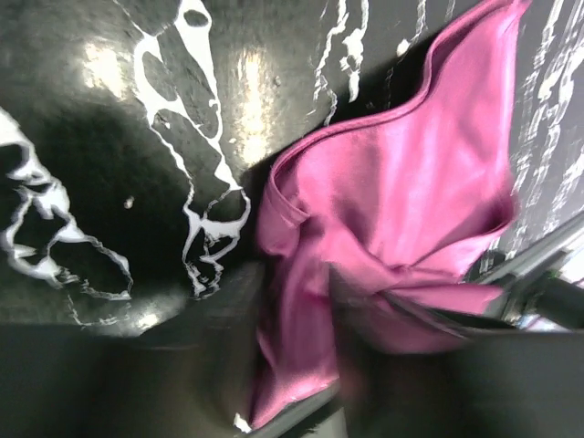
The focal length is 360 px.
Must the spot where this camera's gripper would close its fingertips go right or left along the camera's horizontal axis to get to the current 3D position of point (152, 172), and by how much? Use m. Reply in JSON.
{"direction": "left", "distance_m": 0.042}

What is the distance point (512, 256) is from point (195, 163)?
0.387 metres

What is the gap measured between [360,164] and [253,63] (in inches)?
2.62

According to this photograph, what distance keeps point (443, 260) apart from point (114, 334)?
236 millimetres

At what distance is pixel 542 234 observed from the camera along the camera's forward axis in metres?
0.430

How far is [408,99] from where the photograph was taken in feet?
0.562

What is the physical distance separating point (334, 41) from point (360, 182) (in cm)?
6.1

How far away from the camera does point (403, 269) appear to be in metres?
0.210

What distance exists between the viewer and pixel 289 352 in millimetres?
146

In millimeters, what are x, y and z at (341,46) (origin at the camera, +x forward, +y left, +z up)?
(136, -19, 68)

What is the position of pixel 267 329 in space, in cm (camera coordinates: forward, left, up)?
(15.3, 1.1, -4.6)

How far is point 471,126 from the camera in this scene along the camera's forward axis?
20.6cm

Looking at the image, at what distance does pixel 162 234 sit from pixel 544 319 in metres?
0.563

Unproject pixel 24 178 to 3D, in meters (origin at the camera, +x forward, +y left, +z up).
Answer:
(0.090, 0.069, 0.011)

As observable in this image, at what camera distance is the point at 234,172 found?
0.128m

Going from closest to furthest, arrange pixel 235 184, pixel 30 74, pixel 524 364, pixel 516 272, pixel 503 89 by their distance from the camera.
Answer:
pixel 524 364 < pixel 30 74 < pixel 235 184 < pixel 503 89 < pixel 516 272

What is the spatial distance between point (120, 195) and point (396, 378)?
9.3 centimetres

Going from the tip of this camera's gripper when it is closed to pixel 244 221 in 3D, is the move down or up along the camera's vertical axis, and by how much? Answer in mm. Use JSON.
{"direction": "up", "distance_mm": 20}

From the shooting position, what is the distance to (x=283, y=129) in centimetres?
13.4

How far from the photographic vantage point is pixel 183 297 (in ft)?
0.444

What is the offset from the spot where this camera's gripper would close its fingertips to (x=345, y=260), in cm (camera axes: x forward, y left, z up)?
(1.3, -2.6, 0.2)

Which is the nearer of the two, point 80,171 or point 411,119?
point 80,171

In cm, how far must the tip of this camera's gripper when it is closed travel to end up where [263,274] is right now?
1.2

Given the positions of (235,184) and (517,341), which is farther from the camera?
(235,184)

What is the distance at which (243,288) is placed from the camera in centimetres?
10.7

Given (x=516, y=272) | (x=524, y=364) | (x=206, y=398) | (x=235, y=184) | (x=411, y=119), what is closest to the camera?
(x=524, y=364)
